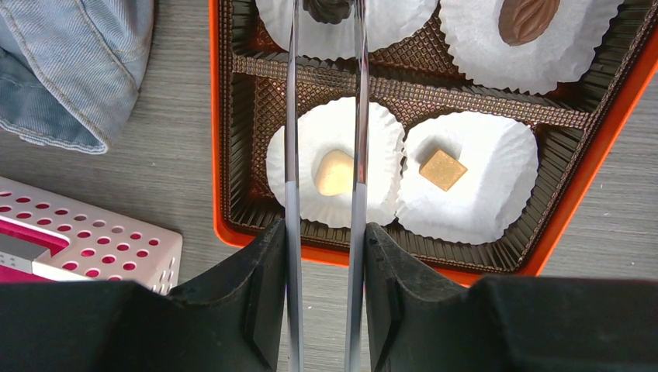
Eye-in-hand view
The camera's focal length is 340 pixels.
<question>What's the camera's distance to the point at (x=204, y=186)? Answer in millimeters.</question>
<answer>about 261 millimeters</answer>
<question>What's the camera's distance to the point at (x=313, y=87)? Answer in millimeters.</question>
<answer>about 209 millimeters</answer>
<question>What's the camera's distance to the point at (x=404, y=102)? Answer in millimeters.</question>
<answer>about 208 millimeters</answer>
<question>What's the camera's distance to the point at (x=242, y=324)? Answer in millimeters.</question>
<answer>about 73 millimeters</answer>
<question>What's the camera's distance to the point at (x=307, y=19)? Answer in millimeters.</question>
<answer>about 186 millimeters</answer>
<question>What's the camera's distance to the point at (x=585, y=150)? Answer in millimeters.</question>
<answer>about 173 millimeters</answer>
